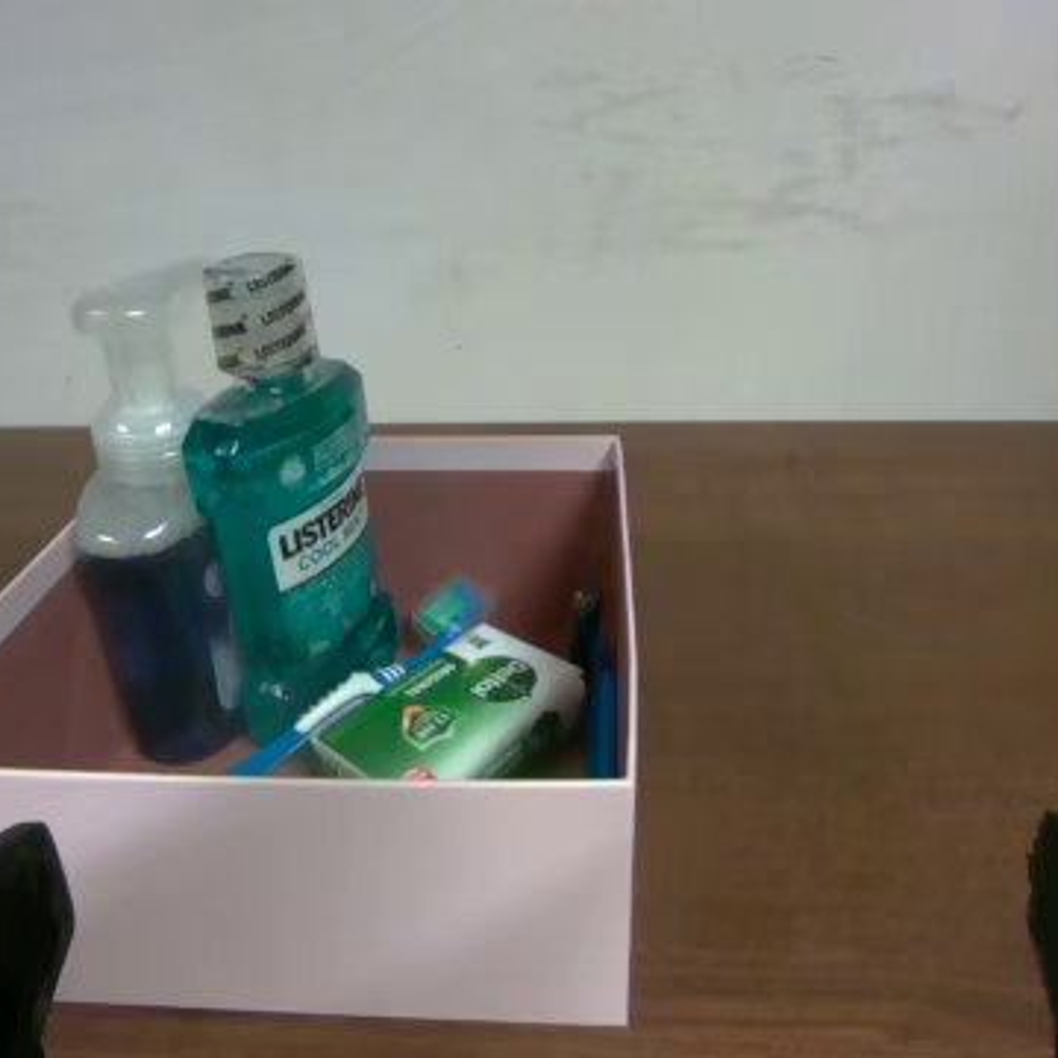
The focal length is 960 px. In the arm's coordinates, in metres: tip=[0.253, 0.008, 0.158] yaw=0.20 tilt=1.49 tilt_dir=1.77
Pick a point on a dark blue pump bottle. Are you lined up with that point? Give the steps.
Dark blue pump bottle: at (145, 592)
Spot straight below the gripper: below the picture
Gap right in the picture ≈ -0.130 m
Gap up in the picture ≈ 0.200 m
Picture right, in the arm's axes = (cos(yaw), sin(yaw)) = (cos(0.20), sin(0.20)) = (0.980, 0.199)
Picture up, in the arm's axes = (-sin(yaw), cos(yaw)) = (-0.199, 0.980)
Move = gap right × picture right + gap up × picture up = -0.130 × (0.980, 0.199) + 0.200 × (-0.199, 0.980) = (-0.167, 0.170) m
Target = tip + move = (0.253, 0.008) + (-0.167, 0.170) = (0.086, 0.178) m
Distance to move = √((-0.167)² + 0.170²) = 0.238 m
Lined up (within 0.02 m)? 0.238 ≥ 0.02, so no
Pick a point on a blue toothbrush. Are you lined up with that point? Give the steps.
Blue toothbrush: at (362, 683)
Spot straight below the gripper: below the picture
Gap right in the picture ≈ -0.065 m
Gap up in the picture ≈ 0.213 m
Picture right, in the arm's axes = (cos(yaw), sin(yaw)) = (cos(0.20), sin(0.20)) = (0.980, 0.199)
Picture up, in the arm's axes = (-sin(yaw), cos(yaw)) = (-0.199, 0.980)
Move = gap right × picture right + gap up × picture up = -0.065 × (0.980, 0.199) + 0.213 × (-0.199, 0.980) = (-0.106, 0.196) m
Target = tip + move = (0.253, 0.008) + (-0.106, 0.196) = (0.147, 0.204) m
Distance to move = √((-0.106)² + 0.196²) = 0.223 m
Lined up (within 0.02 m)? 0.223 ≥ 0.02, so no
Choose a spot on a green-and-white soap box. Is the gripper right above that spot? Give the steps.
Green-and-white soap box: at (451, 706)
Spot straight below the gripper: below the picture
Gap right in the picture ≈ -0.031 m
Gap up in the picture ≈ 0.198 m
Picture right, in the arm's axes = (cos(yaw), sin(yaw)) = (cos(0.20), sin(0.20)) = (0.980, 0.199)
Picture up, in the arm's axes = (-sin(yaw), cos(yaw)) = (-0.199, 0.980)
Move = gap right × picture right + gap up × picture up = -0.031 × (0.980, 0.199) + 0.198 × (-0.199, 0.980) = (-0.070, 0.188) m
Target = tip + move = (0.253, 0.008) + (-0.070, 0.188) = (0.183, 0.196) m
Distance to move = √((-0.070)² + 0.188²) = 0.201 m
Lined up (within 0.02 m)? 0.201 ≥ 0.02, so no
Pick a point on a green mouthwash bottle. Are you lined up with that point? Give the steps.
Green mouthwash bottle: at (289, 512)
Spot straight below the gripper: below the picture
Gap right in the picture ≈ -0.080 m
Gap up in the picture ≈ 0.209 m
Picture right, in the arm's axes = (cos(yaw), sin(yaw)) = (cos(0.20), sin(0.20)) = (0.980, 0.199)
Picture up, in the arm's axes = (-sin(yaw), cos(yaw)) = (-0.199, 0.980)
Move = gap right × picture right + gap up × picture up = -0.080 × (0.980, 0.199) + 0.209 × (-0.199, 0.980) = (-0.120, 0.189) m
Target = tip + move = (0.253, 0.008) + (-0.120, 0.189) = (0.133, 0.197) m
Distance to move = √((-0.120)² + 0.189²) = 0.224 m
Lined up (within 0.02 m)? 0.224 ≥ 0.02, so no
